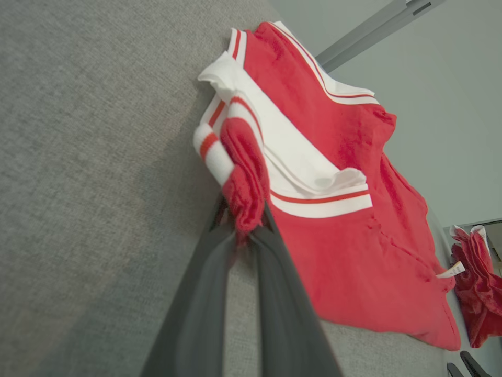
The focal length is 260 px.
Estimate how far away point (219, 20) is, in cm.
18.4
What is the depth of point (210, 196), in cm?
13.1
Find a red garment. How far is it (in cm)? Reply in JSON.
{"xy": [487, 292], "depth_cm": 35.8}
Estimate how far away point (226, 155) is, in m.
0.083
